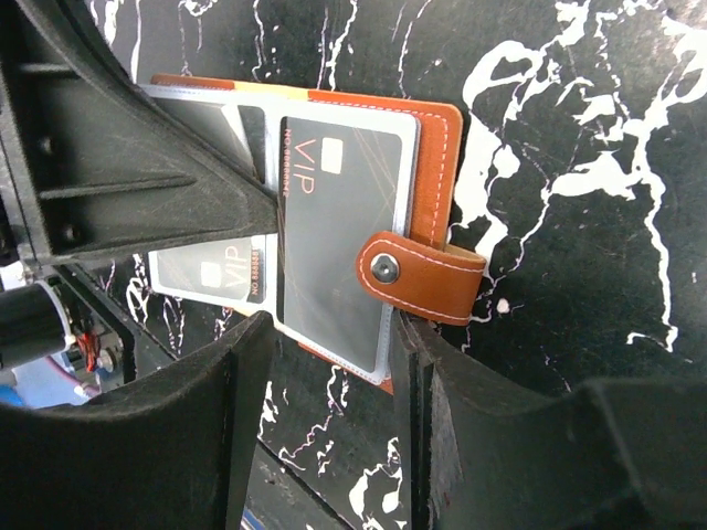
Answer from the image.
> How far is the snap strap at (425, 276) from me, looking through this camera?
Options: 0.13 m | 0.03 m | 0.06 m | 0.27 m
0.13 m
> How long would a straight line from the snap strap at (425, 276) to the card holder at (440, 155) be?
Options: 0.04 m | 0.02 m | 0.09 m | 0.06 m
0.04 m
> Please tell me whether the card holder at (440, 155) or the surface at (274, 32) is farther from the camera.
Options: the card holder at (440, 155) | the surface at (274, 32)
the surface at (274, 32)
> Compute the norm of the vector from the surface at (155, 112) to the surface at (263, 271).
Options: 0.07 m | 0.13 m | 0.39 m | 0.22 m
0.07 m
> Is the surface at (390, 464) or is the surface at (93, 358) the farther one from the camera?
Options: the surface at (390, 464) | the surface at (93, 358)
the surface at (93, 358)
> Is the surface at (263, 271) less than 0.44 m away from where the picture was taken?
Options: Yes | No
Yes
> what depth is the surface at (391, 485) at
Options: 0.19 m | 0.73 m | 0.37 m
0.19 m
